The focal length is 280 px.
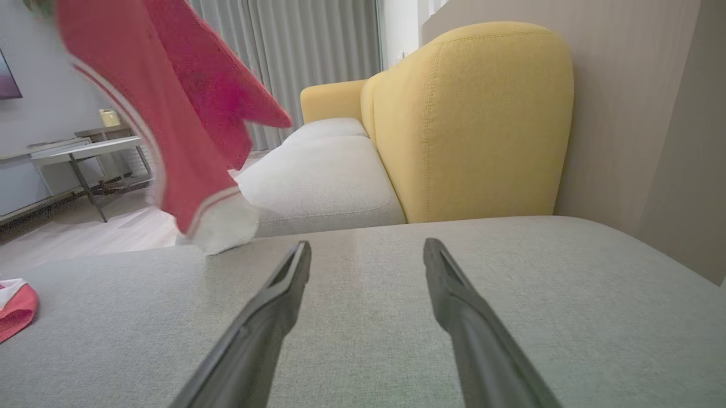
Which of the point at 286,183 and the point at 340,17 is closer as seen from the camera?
the point at 286,183

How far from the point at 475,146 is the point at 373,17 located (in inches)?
135.51

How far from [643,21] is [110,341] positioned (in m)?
0.795

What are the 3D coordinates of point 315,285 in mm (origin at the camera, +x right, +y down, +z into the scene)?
(-55, 67, 318)

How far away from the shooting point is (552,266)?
31.7 centimetres

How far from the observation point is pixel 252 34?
124.13 inches

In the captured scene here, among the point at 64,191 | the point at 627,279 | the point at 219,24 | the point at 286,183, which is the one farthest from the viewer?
the point at 219,24

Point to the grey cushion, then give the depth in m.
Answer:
(368, 317), 0.267 m

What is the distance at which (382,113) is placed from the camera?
106.7cm

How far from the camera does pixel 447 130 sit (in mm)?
515

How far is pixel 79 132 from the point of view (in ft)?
7.519

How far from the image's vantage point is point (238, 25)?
3.111m

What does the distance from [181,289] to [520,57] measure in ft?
2.066

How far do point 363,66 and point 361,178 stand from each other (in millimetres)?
3104

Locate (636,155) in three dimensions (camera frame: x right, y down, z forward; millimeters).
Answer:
(435, -114, 428)

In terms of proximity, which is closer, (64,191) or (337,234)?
(337,234)

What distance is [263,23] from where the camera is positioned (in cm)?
311.8

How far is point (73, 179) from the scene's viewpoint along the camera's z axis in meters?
2.098
